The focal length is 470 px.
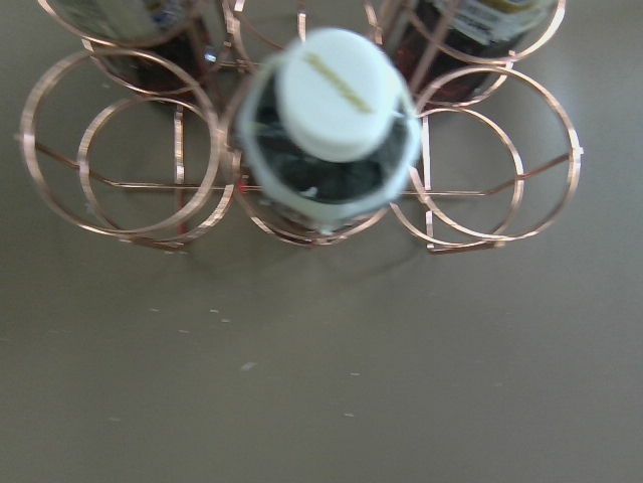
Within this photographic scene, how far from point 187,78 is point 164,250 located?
11.6 cm

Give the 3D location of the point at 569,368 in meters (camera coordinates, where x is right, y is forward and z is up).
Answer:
(0.187, 0.351, -0.094)

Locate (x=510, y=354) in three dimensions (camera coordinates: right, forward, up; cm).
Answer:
(14.1, 34.7, -8.3)

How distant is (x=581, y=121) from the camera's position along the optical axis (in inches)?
14.27

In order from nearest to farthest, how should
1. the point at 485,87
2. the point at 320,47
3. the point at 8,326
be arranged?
the point at 320,47, the point at 8,326, the point at 485,87

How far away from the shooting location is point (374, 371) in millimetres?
337

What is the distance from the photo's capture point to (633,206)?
1.190 ft

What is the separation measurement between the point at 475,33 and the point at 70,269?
296mm

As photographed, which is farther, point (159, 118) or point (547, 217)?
point (547, 217)

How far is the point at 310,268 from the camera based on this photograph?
1.101ft

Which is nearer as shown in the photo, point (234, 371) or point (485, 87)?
point (234, 371)

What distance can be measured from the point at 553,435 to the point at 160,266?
31.3 cm

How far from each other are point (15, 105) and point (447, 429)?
1.252 feet

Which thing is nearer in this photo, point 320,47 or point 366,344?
point 320,47

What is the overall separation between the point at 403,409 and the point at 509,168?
0.20 metres

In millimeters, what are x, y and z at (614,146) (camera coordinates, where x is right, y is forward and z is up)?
(229, 364, 76)

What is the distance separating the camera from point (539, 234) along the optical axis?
354 mm

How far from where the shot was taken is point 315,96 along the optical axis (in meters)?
0.16

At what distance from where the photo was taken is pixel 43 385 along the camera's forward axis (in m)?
0.32

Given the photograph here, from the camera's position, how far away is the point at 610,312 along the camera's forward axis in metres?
0.36

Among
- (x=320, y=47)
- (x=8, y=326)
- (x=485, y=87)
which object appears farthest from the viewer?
(x=485, y=87)

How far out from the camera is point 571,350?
0.35 m

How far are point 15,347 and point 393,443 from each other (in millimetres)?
270
